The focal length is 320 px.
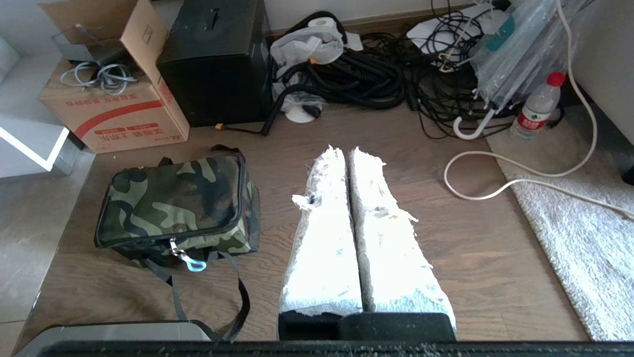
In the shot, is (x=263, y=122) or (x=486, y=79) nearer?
(x=486, y=79)

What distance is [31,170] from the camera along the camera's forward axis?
0.877 m

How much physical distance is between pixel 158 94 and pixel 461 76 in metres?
0.911

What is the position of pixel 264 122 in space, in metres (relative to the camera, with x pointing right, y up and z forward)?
(-0.176, 0.190, 1.058)

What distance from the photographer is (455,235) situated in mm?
777

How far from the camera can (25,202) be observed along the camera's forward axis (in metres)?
0.976

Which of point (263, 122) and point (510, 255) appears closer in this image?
point (510, 255)

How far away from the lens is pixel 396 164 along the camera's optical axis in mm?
913

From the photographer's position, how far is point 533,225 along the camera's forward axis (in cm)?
76.9

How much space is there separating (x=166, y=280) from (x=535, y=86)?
0.995 meters

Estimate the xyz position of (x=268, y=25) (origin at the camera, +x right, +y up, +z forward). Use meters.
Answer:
(-0.180, 0.568, 1.175)

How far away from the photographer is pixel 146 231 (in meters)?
0.667

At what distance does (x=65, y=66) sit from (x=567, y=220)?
1.413 metres

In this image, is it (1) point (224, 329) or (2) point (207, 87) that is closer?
(1) point (224, 329)

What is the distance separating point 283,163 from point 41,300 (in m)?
0.694

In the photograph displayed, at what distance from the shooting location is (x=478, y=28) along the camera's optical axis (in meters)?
1.093

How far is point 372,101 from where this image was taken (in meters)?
1.037

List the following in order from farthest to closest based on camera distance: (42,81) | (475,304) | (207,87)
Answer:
(42,81)
(207,87)
(475,304)

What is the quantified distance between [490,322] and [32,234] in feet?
3.931

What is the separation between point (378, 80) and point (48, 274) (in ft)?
3.560

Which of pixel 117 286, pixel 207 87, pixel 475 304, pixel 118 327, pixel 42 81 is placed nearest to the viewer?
pixel 118 327

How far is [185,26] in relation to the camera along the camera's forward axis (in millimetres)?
961

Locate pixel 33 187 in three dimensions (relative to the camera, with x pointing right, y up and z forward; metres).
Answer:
(-0.895, -0.024, 1.008)
